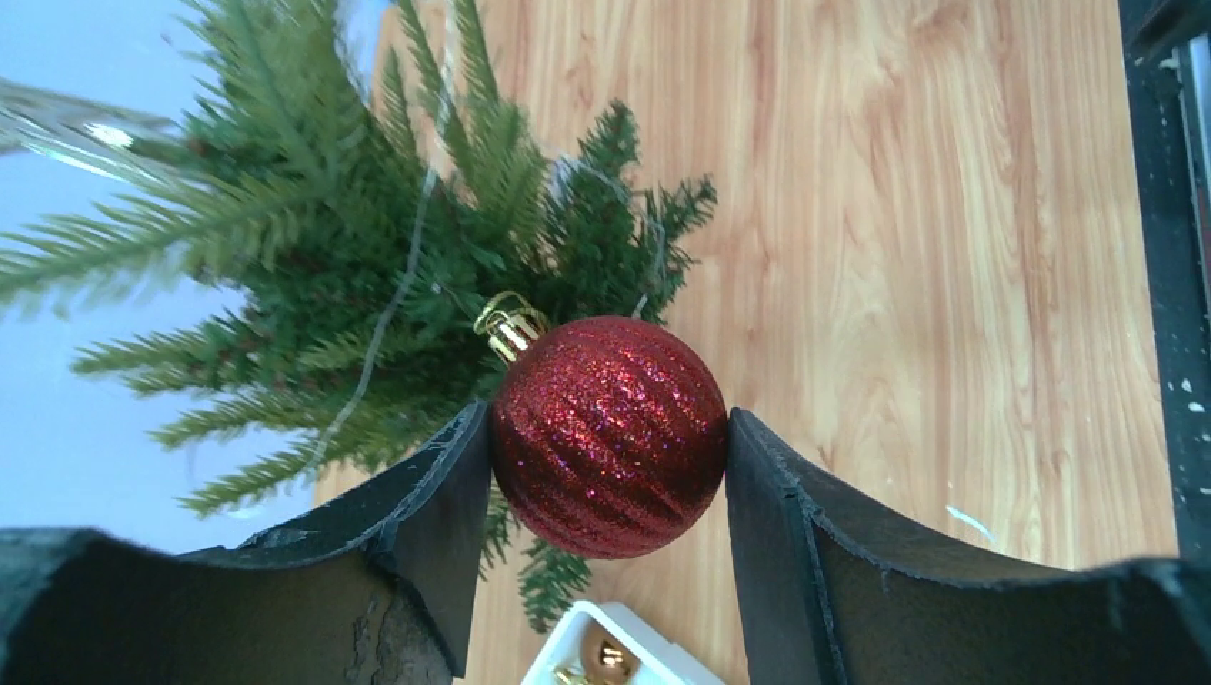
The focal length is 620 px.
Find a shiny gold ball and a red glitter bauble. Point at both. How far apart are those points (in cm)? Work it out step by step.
Shiny gold ball: pixel (607, 660), depth ~ 44.5 cm
Red glitter bauble: pixel (607, 410), depth ~ 13.0 cm
Gap across the image ~ 21.3 cm
Depth gap = 44.5 - 13.0 = 31.5 cm
Total distance = sqrt(gap across the image**2 + depth gap**2) = sqrt(21.3**2 + 31.5**2) = 38.0 cm
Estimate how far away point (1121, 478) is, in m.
0.39
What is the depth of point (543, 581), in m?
0.27
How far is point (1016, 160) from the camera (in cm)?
44.6
